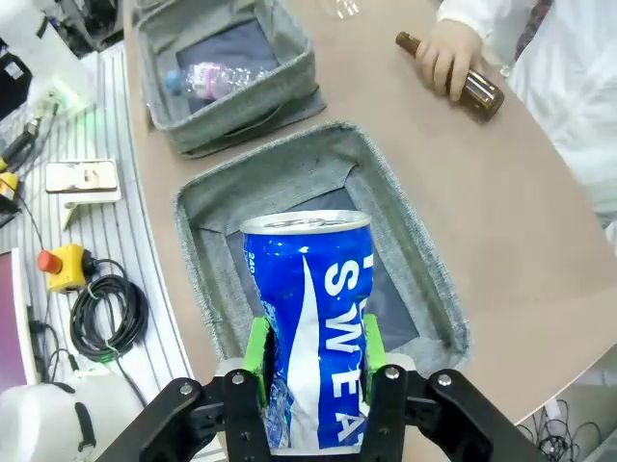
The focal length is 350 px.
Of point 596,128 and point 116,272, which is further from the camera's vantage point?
point 116,272

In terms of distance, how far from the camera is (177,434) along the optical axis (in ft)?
0.28

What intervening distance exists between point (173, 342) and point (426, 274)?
1.326ft

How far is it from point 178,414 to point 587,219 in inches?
21.13

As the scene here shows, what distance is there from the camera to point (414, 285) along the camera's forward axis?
0.37 metres

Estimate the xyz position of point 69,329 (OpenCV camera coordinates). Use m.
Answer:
(-0.442, 0.169, 0.522)

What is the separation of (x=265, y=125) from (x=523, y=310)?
409 mm

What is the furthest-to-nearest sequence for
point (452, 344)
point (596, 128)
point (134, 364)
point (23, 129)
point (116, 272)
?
point (23, 129) > point (116, 272) > point (134, 364) > point (596, 128) > point (452, 344)

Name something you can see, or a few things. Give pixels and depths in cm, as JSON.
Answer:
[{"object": "blue can", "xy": [310, 308], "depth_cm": 11.6}, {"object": "basket", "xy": [281, 173], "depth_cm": 41.3}]

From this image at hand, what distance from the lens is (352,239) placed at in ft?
0.38

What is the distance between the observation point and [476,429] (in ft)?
0.25

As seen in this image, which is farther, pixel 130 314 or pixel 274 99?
pixel 130 314

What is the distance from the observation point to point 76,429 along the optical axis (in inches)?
12.08

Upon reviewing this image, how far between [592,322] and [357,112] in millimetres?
442

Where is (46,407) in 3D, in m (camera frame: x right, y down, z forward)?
(-0.308, 0.199, 0.289)

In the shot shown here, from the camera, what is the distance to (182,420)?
0.290 feet

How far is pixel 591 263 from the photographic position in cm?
36.7

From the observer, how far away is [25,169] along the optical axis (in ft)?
2.16
